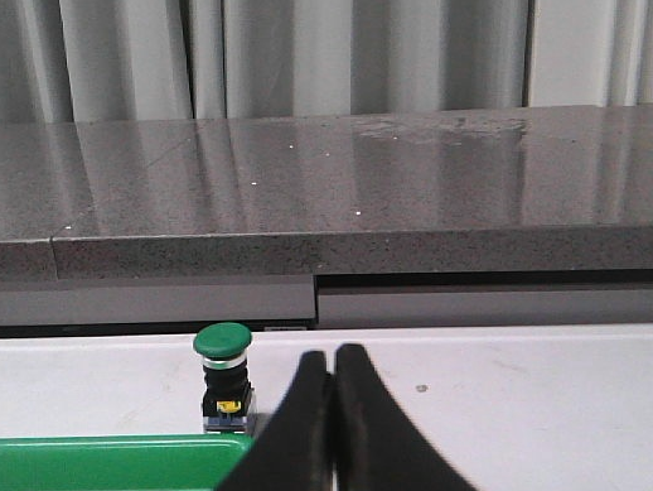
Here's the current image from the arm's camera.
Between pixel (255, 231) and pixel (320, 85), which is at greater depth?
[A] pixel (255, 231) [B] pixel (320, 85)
[B] pixel (320, 85)
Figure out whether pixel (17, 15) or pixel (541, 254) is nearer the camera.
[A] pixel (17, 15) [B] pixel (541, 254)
[B] pixel (541, 254)
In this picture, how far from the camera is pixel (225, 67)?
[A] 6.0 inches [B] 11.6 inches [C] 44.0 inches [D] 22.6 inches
[C] 44.0 inches
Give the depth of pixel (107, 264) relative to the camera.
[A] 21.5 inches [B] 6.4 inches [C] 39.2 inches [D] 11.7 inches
[A] 21.5 inches
